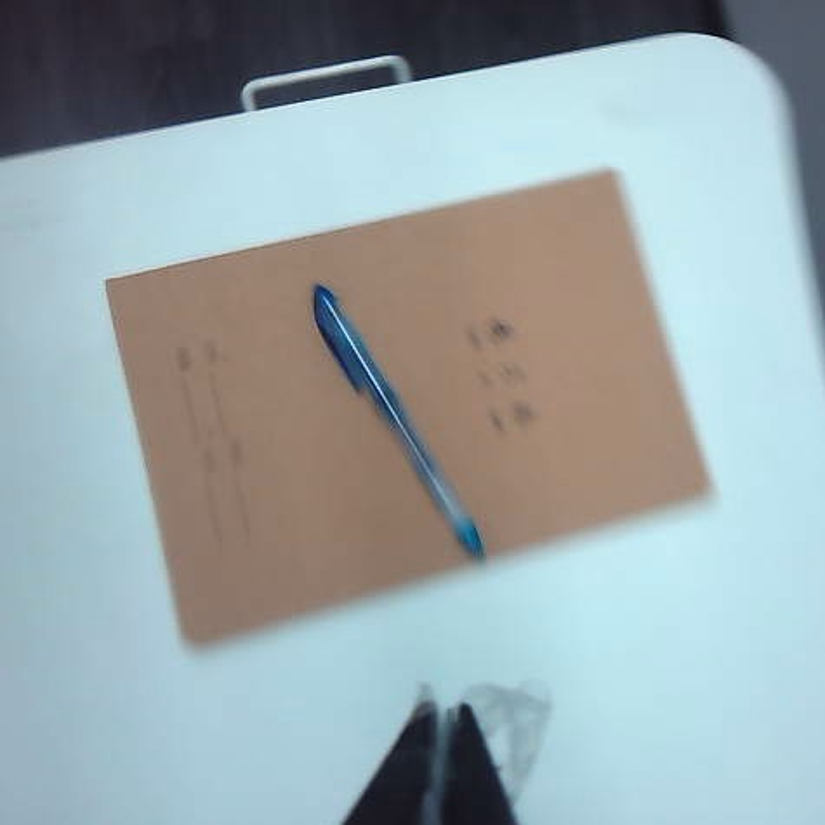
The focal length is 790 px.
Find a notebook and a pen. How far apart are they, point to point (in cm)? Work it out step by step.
Notebook: pixel (553, 313), depth ~ 39.3 cm
Pen: pixel (396, 421), depth ~ 37.5 cm
Gap in the image plane ~ 9.2 cm
Depth gap = 39.3 - 37.5 = 1.8 cm
Distance = sqrt(gap in the image plane**2 + depth gap**2) = sqrt(9.2**2 + 1.8**2) = 9.4 cm
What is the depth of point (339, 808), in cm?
7.8
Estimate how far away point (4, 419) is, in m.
0.362
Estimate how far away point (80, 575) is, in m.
0.355
